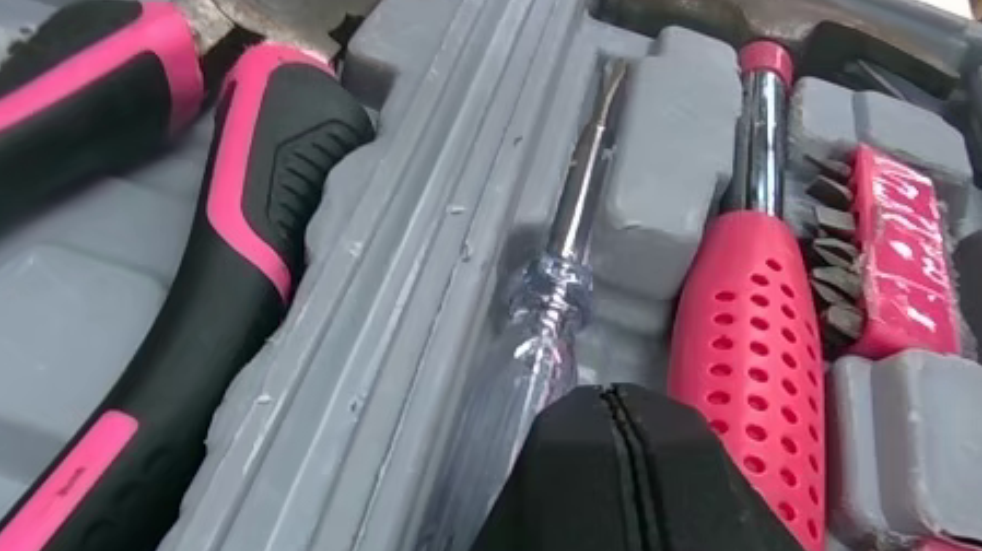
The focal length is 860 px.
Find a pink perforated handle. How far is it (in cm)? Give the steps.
Position in the image: (744, 361)
Edges: (670, 387), (821, 387)
Size in pixels = 821 - 670 = 151 px
True size ≈ 2.2 cm
Distance = focal length * true size / size in pixels = 860 * 2.2 / 151 = 12.5 cm
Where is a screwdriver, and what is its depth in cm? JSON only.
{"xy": [525, 372], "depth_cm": 11.5}
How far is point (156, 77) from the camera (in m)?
0.13
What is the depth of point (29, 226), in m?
0.12
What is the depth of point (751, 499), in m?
0.07
